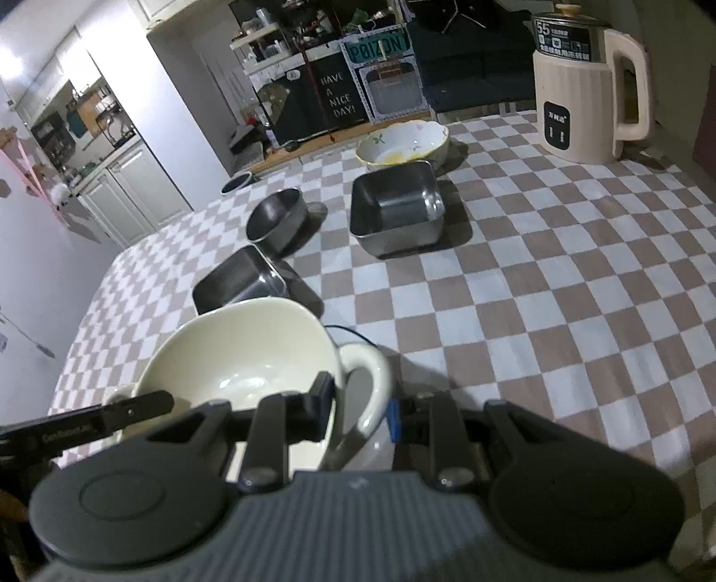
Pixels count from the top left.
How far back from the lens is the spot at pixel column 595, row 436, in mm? 189mm
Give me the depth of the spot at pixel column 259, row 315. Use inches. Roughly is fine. 8in
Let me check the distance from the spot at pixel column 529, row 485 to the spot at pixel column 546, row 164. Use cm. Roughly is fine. 48cm
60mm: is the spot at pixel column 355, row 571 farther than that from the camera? no
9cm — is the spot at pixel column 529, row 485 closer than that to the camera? yes
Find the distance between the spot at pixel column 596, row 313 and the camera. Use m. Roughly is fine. 0.25m
